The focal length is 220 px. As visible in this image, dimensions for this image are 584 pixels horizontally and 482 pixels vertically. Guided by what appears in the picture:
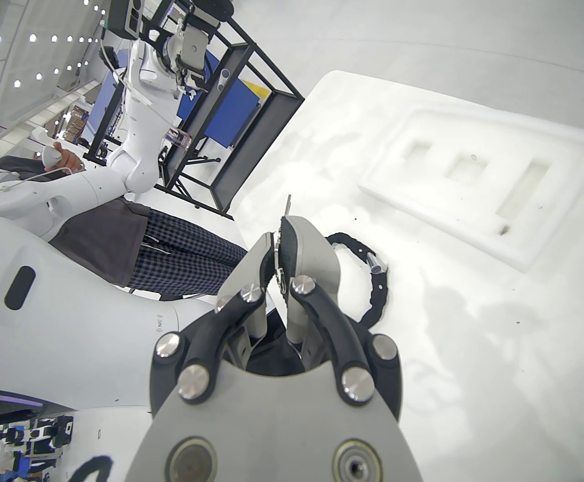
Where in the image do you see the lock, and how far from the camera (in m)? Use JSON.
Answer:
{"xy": [375, 278], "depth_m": 0.394}

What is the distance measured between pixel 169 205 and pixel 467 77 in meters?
3.585

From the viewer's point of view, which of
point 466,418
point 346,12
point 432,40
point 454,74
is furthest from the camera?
point 346,12

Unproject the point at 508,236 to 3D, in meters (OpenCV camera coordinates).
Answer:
(0.311, 0.008, 0.277)

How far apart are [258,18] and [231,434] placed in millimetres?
4722

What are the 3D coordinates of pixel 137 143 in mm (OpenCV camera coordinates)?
(-358, -214, 524)

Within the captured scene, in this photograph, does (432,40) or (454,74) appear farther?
(432,40)

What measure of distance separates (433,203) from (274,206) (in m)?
0.438

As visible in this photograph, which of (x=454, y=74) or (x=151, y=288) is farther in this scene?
(x=454, y=74)

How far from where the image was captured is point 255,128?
1.427 metres

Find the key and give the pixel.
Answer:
(288, 206)

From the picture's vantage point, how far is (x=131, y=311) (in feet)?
1.367

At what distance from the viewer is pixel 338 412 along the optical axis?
0.050m

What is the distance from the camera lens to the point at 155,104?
0.467m

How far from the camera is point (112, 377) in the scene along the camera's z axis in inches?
13.95

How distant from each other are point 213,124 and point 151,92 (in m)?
1.968

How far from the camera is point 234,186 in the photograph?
137.3cm

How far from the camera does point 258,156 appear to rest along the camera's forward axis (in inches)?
50.64

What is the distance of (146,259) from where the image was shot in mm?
846
